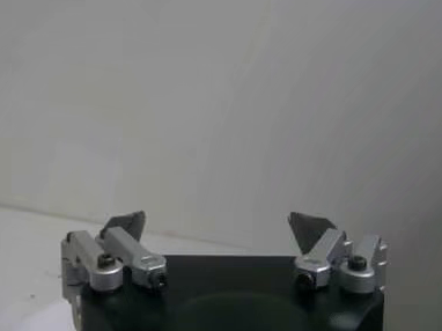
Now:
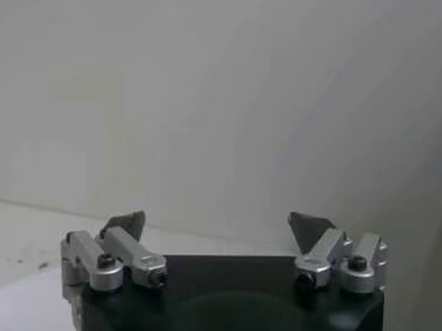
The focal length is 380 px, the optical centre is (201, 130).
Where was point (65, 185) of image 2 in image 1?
[98, 196]
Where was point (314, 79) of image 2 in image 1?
[350, 86]
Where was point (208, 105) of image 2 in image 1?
[241, 115]
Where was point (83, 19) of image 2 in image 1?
[114, 30]
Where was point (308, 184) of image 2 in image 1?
[344, 194]
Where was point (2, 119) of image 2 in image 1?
[36, 132]
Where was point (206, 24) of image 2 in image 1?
[238, 33]
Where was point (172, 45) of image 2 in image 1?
[204, 55]
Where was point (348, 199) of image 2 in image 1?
[387, 209]
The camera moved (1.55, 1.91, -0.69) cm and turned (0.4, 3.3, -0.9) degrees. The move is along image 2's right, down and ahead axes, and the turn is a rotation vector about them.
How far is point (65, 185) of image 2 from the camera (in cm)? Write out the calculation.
In image 1: (98, 196)
Lens distortion: small
Corrected for the turn = (98, 196) rotated by (-0.4, -3.3, 0.9) degrees = (73, 198)
Shift in y = 198 − 185 = 13 px
Pixels from centre = 198 − 130 = 68 px
Depth = (focal length × move down − pixels from centre × move ahead) ÷ shift = (380 × 1.91 − 68 × (-0.69)) ÷ 13 = (725.8 − (-46.92)) ÷ 13 = 772.72 ÷ 13 = 59.4 cm
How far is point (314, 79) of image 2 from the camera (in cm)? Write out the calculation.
In image 1: (350, 86)
Lens distortion: small
Corrected for the turn = (350, 86) rotated by (-0.4, -3.3, 0.9) degrees = (326, 92)
Shift in y = 92 − 79 = 13 px
Pixels from centre = 92 − 130 = -38 px
Depth = (focal length × move down − pixels from centre × move ahead) ÷ shift = (380 × 1.91 − (-38) × (-0.69)) ÷ 13 = (725.8 − 26.22) ÷ 13 = 699.58 ÷ 13 = 53.8 cm
